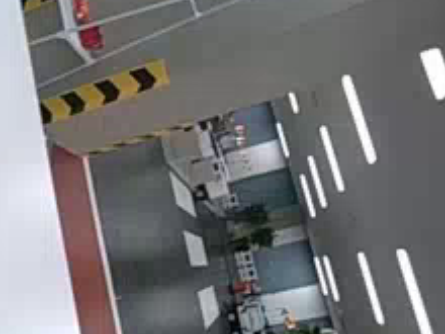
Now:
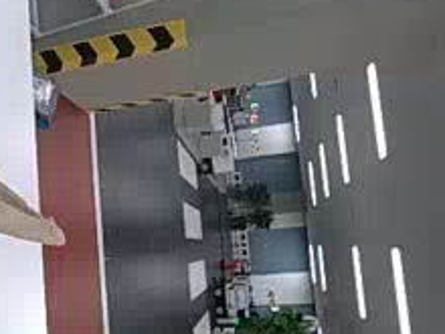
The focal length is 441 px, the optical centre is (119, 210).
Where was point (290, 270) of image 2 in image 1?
[299, 284]
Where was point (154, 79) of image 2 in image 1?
[142, 118]
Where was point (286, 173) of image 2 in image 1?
[279, 189]
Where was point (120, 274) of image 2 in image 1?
[132, 311]
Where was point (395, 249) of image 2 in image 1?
[401, 251]
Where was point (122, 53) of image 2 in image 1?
[108, 98]
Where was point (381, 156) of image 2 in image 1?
[370, 161]
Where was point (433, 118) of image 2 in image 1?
[414, 118]
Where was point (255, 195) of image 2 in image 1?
[253, 214]
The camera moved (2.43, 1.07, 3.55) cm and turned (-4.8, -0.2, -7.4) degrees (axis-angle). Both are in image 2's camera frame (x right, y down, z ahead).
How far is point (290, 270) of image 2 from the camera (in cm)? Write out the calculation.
In image 1: (299, 284)
Lens distortion: small
Corrected for the turn = (299, 284) rotated by (4.8, 0.2, 7.4) degrees = (290, 269)
Shift in y = 269 − 270 = -1 px, too small to triangulate
Estimated depth ≈ 1309.5 cm
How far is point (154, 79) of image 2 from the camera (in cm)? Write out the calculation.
In image 1: (142, 118)
Lens distortion: small
Corrected for the turn = (142, 118) rotated by (4.8, 0.2, 7.4) degrees = (158, 83)
Shift in x = 158 − 154 = 4 px, too small to triangulate
Estimated depth ≈ 249.0 cm
